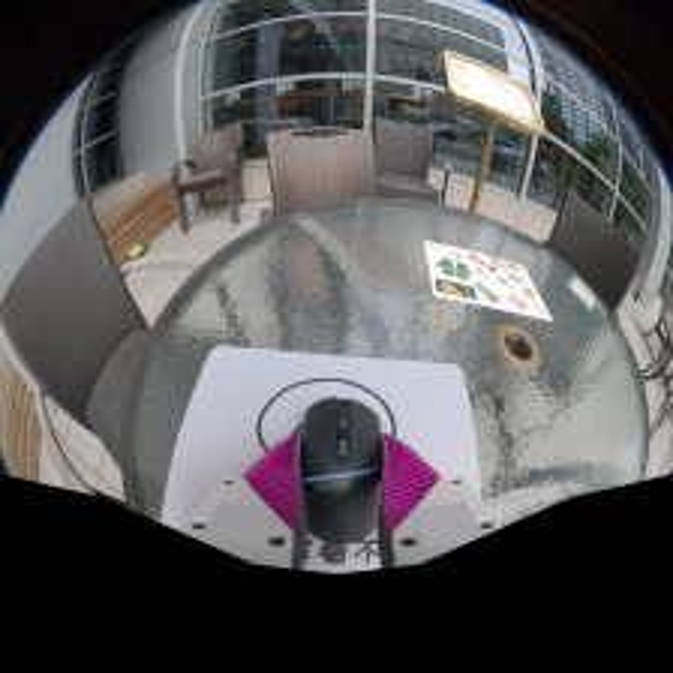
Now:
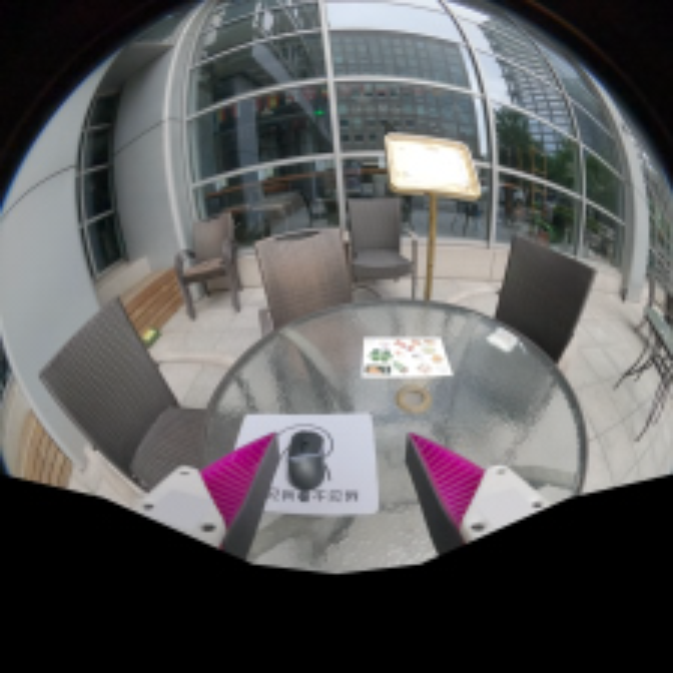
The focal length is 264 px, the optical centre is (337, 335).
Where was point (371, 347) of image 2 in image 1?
[437, 255]
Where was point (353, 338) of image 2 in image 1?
[406, 238]
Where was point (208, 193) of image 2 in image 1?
[218, 106]
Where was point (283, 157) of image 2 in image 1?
[307, 74]
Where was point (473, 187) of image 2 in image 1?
[535, 123]
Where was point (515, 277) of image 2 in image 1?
[565, 232]
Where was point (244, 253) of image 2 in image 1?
[251, 166]
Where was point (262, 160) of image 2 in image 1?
[283, 74]
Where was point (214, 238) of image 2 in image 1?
[219, 148]
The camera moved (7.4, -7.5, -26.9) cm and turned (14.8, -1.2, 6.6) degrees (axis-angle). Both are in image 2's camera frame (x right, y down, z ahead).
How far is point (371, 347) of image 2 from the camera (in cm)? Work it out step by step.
Match in image 1: (437, 255)
Lens distortion: too large to triangulate
Estimated depth ≈ 68.7 cm
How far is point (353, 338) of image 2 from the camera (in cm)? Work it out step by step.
Match in image 1: (406, 238)
Lens distortion: too large to triangulate
Estimated depth ≈ 72.8 cm
